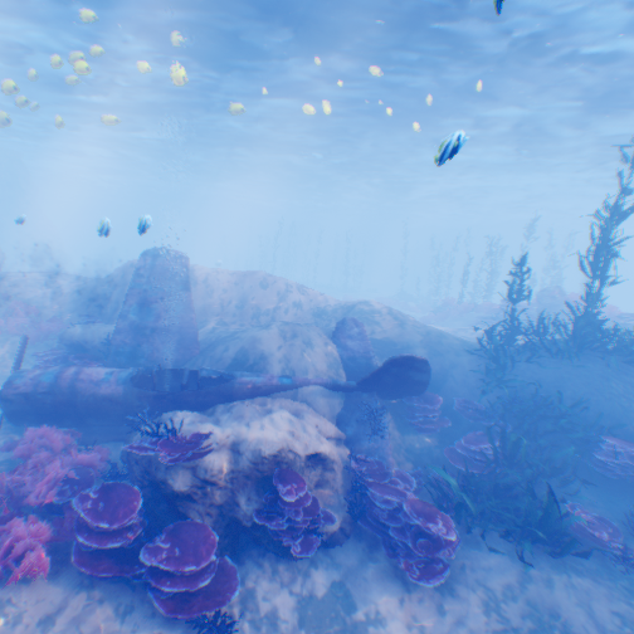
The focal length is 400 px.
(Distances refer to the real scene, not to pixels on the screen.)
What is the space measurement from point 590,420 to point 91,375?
1266cm

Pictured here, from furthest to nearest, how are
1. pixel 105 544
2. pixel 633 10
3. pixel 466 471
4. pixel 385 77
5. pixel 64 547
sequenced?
pixel 385 77
pixel 633 10
pixel 466 471
pixel 64 547
pixel 105 544

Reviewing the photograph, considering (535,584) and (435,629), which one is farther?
(535,584)

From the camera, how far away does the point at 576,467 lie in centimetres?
991

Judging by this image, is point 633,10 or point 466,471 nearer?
point 466,471

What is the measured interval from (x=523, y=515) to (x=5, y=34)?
26.5 metres

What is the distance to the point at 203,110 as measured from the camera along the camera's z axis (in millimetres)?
25766

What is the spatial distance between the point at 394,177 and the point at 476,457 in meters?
36.9

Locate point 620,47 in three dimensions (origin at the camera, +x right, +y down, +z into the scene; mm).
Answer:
(11049, -9848, 15420)

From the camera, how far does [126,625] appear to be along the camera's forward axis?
5.83 metres

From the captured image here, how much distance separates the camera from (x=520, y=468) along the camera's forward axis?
9.67 m

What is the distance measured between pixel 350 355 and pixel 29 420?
8.39 metres

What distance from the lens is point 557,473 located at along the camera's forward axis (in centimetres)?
957

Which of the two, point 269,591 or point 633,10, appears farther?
point 633,10

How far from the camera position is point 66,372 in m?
9.68

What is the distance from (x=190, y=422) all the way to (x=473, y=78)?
1920 centimetres

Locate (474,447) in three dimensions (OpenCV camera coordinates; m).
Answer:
(3.76, 3.14, 9.82)

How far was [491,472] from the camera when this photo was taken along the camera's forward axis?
32.4 feet

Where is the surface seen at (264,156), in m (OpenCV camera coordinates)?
(-4.94, -14.81, 37.25)

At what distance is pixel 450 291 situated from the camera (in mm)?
73846

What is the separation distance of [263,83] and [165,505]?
20.7 metres

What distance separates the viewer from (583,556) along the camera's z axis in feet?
24.9

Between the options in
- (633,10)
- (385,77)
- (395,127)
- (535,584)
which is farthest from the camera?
(395,127)
